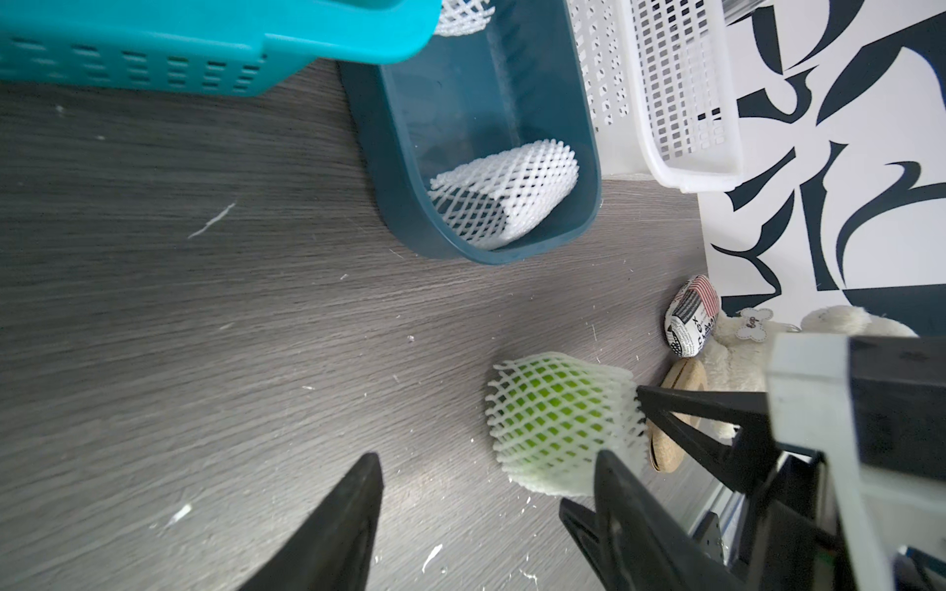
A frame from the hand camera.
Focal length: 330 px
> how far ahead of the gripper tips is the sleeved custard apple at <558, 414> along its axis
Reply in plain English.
Along the tool axis, the sleeved custard apple at <558, 414> sits beyond the tool tip by 9.0 centimeters.
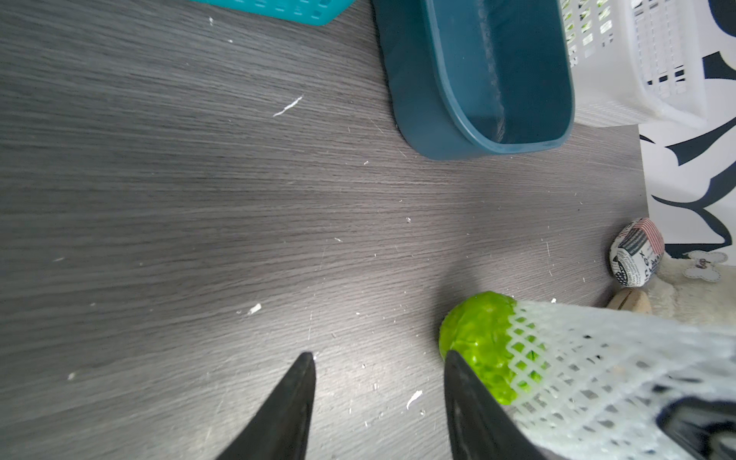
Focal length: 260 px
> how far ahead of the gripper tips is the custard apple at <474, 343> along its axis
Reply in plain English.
Along the tool axis, the custard apple at <474, 343> sits beyond the tool tip by 5.5 centimeters.
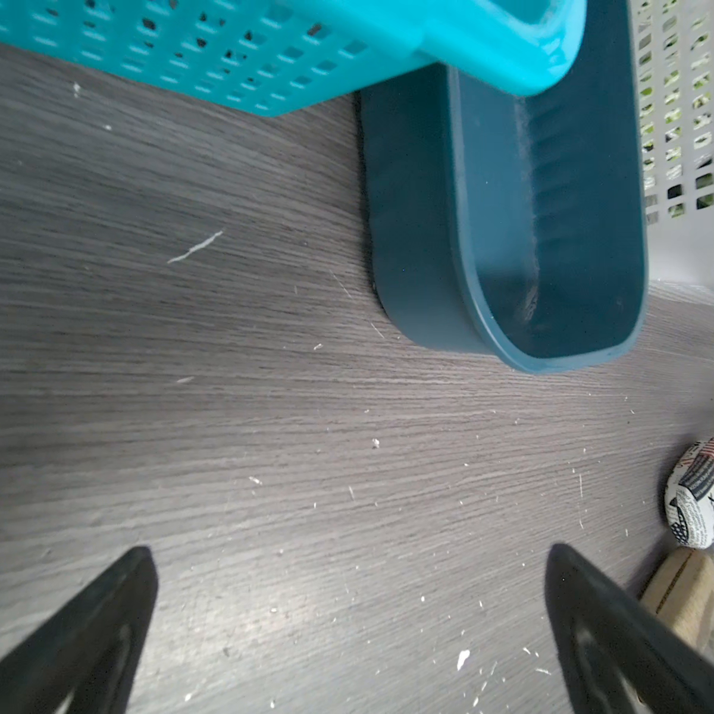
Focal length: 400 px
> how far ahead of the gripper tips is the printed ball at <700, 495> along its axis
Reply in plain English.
Along the tool axis, the printed ball at <700, 495> sits beyond the tool tip by 21.2 centimeters.
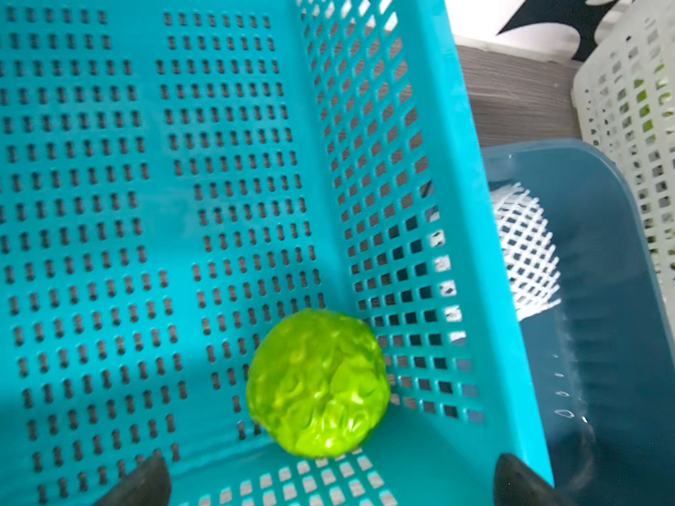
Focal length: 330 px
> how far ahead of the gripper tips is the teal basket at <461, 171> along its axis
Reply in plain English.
Along the tool axis, the teal basket at <461, 171> sits beyond the tool tip by 7.2 centimeters.
